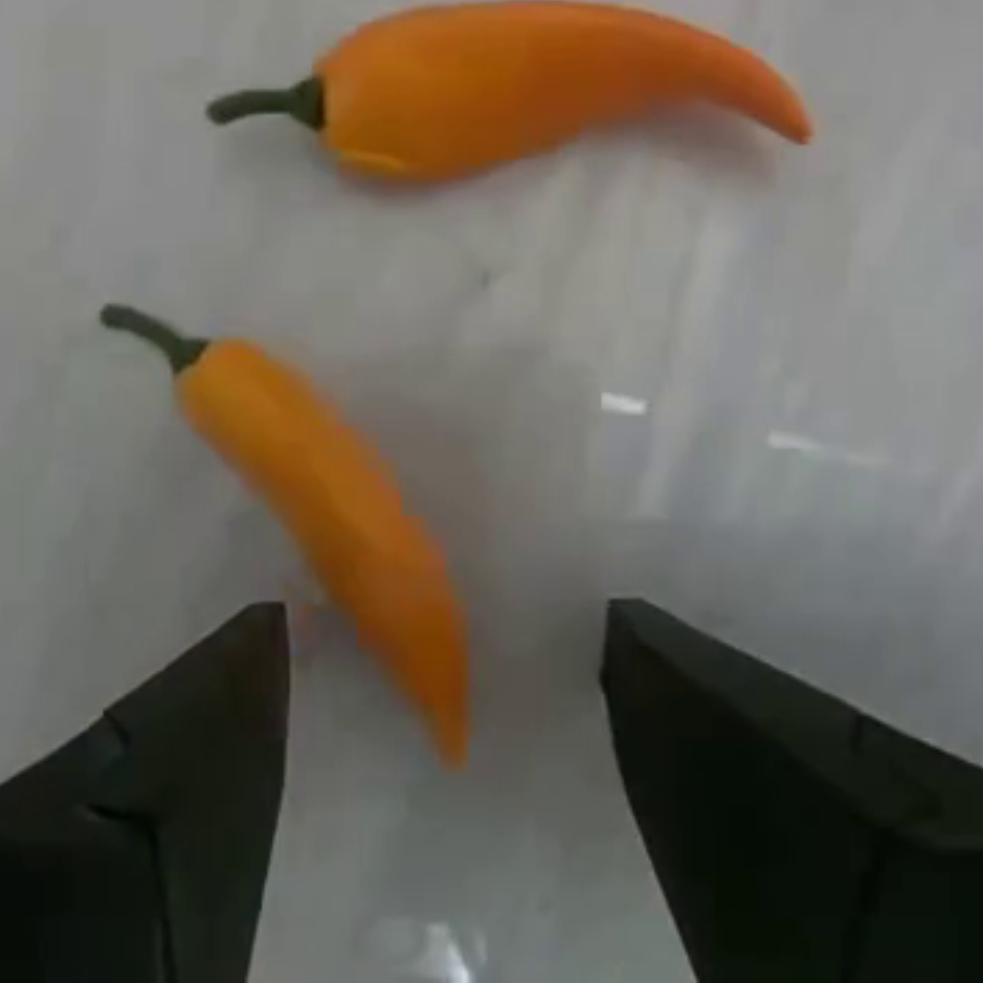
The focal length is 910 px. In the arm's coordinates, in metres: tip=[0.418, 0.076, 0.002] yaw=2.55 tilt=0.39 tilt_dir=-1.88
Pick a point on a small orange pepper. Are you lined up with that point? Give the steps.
Small orange pepper: pixel (332, 516)
Where the gripper would land: (451, 641)
Offset right in the picture ≈ -0.013 m
Offset up in the picture ≈ 0.015 m
Picture right, in the arm's axes = (cos(yaw), sin(yaw)) = (cos(2.55), sin(2.55)) = (-0.830, 0.558)
Picture up, in the arm's axes = (-sin(yaw), cos(yaw)) = (-0.558, -0.830)
Move = offset right · picture right + offset up · picture up = -0.013 · (-0.830, 0.558) + 0.015 · (-0.558, -0.830) = (0.002, -0.020) m
Goal = tip + move = (0.418, 0.076) + (0.002, -0.020) = (0.420, 0.056) m
Distance to move = √(0.002² + (-0.020)²) = 0.02010 m
Lined up (within 0.02 m)? 0.02010 ≥ 0.02, so no
